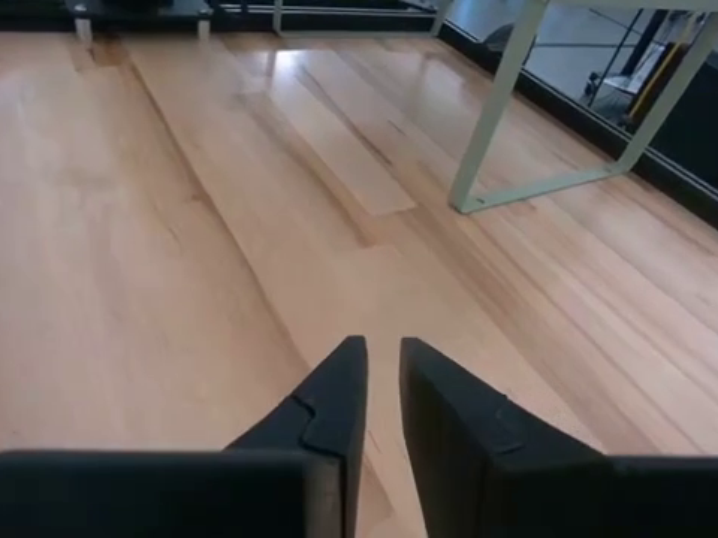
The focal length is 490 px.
Question: what is distance between the surface at (551, 147) and the surface at (470, 178)
[A] 0.09 metres [B] 0.18 metres
Answer: [B] 0.18 metres

Question: How far is the surface at (391, 298) from me, looking through this camera?
[A] 0.28 metres [B] 0.13 metres
Answer: [A] 0.28 metres

Question: How far back from the lens is the surface at (261, 290)?
[A] 0.12 metres [B] 0.06 metres [C] 0.03 metres [D] 0.26 metres
Answer: [D] 0.26 metres

Question: Judging from the image, how far is the surface at (355, 65) from the surface at (391, 298)?
[A] 0.50 metres [B] 0.33 metres
Answer: [B] 0.33 metres

